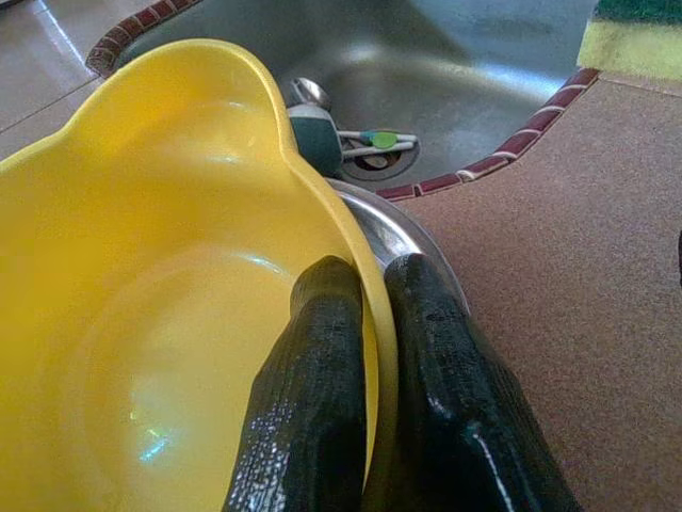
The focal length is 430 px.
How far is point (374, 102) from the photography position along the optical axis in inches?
19.84

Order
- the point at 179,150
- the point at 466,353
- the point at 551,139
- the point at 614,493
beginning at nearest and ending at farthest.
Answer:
the point at 466,353 → the point at 614,493 → the point at 179,150 → the point at 551,139

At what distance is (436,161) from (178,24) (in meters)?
0.294

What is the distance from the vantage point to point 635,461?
0.353ft

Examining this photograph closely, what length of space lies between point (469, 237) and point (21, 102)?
38.3 cm

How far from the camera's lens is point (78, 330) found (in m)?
0.139

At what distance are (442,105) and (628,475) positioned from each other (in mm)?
418

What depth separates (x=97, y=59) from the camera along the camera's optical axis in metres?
0.374

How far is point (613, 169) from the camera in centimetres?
16.7

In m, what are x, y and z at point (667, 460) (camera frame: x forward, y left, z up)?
(0.106, -0.081, -0.052)

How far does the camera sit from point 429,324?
6.9cm

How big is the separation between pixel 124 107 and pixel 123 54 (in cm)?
34.3

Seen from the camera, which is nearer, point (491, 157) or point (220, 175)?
point (220, 175)

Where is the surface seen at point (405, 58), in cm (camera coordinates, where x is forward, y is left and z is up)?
(50.5, -7.5, 22.7)

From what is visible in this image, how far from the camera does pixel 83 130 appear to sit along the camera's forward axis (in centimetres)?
12.0

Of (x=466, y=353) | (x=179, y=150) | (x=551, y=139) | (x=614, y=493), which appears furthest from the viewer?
(x=551, y=139)

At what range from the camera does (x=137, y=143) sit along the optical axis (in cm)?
12.6

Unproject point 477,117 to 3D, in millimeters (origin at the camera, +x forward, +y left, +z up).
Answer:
(436, -139, 135)

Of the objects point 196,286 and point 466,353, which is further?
point 196,286

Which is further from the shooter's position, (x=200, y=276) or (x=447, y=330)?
(x=200, y=276)

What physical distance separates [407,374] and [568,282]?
0.328 ft

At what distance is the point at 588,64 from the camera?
20.1 cm

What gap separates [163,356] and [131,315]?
19 millimetres
